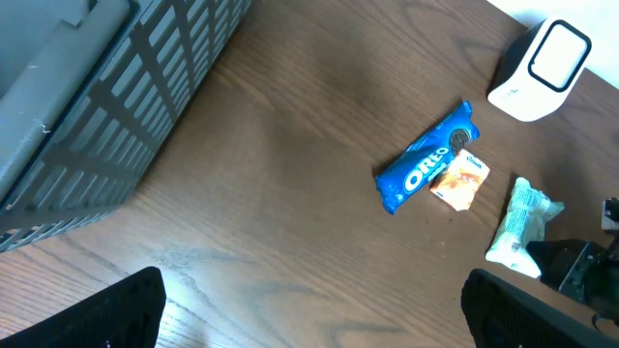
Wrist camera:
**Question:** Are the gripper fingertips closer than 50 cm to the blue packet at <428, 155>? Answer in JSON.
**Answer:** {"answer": true}

